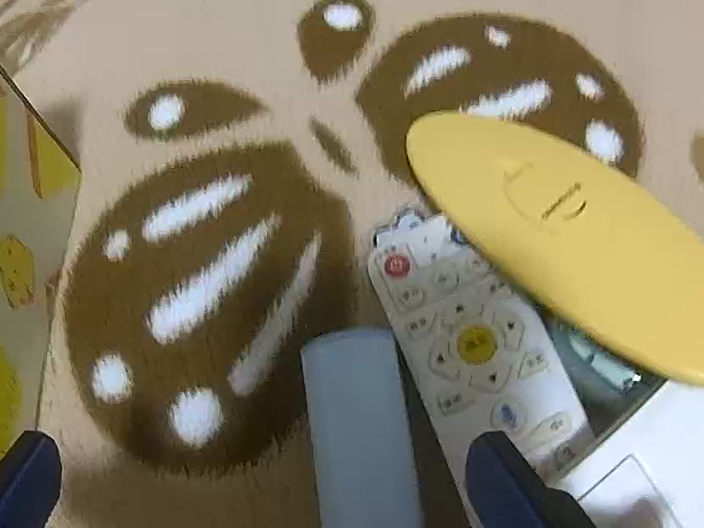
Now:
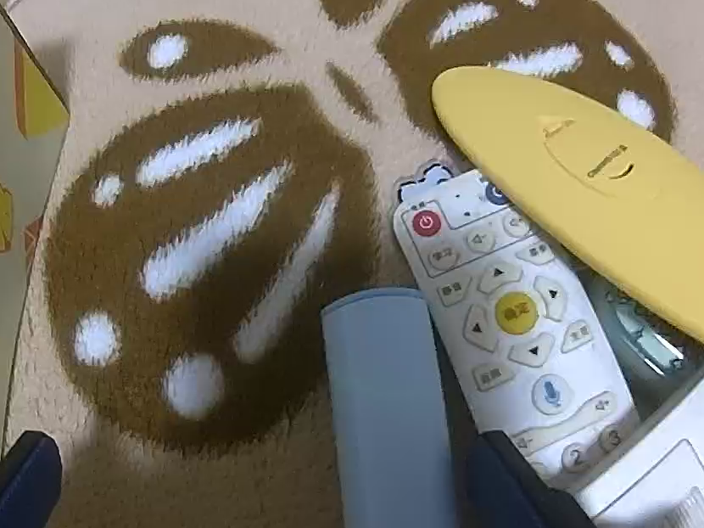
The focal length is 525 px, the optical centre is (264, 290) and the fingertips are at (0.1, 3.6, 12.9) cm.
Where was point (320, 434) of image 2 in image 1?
[305, 457]
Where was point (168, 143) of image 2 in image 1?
[169, 200]
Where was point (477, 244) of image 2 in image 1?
[441, 283]
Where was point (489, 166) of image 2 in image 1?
[452, 212]
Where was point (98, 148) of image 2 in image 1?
[108, 206]
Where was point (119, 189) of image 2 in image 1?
[127, 244]
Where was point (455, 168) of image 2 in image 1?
[425, 212]
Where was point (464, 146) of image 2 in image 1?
[431, 193]
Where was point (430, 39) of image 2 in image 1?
[405, 88]
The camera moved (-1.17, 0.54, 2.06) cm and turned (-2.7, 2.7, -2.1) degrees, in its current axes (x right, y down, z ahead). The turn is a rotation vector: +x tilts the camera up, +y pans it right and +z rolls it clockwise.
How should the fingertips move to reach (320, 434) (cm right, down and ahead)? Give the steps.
Same point in image 1: (305, 457)
Lens distortion: small
With the camera's turn undone = (305, 457) rotated by (2.7, -2.7, 2.1) degrees = (274, 431)
Disparity in x = 274 - 320 = -46 px
Pixels from centre = 274 - 264 = 10 px
Depth = (focal length * move right - pixels from centre * move ahead) / disparity = (525 * (-1.17) - 10 * 2.06) / (-46) = (-614.25 - 20.6) / (-46) = -634.85 / (-46) = 13.8 cm
Right of the camera = (x - centre x) * depth / focal length = (320 - 264) * 13.8 / 525 = 1.5 cm
Down from the camera = (y - centre y) * depth / focal length = (434 - 290) * 13.8 / 525 = 3.8 cm
From the fingertips = (right, down, depth) - fingertips = (1.5, 3.8, 13.8) - (0.1, 3.6, 12.9) = (1.4, 0.2, 0.9) cm
Between the fingers? maybe
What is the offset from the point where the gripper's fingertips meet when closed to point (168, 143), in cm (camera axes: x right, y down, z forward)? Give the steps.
Same point in image 1: (169, 200)
Lens distortion: too large to triangulate
Depth by eye ≈ 17.6 cm
Right of the camera ≈ -3.4 cm
Down from the camera ≈ -5.1 cm
From the fingertips = (right, down, depth) - fingertips = (-3.4, -5.1, 17.6) - (0.1, 3.6, 12.9) = (-3.5, -8.7, 4.7) cm
Between the fingers? no
